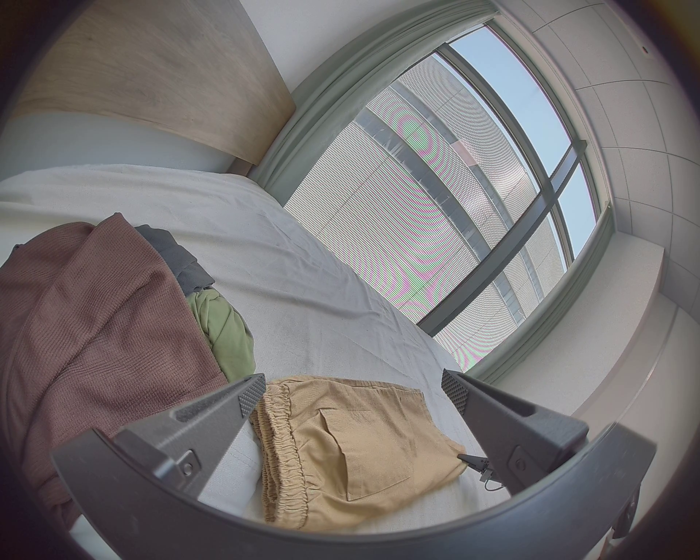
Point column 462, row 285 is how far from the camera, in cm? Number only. 134.1
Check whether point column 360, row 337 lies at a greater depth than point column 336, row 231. no
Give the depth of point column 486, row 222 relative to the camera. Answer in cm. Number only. 118.6
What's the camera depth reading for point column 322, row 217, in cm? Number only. 110.2
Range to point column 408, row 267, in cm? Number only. 126.1
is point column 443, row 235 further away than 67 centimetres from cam yes
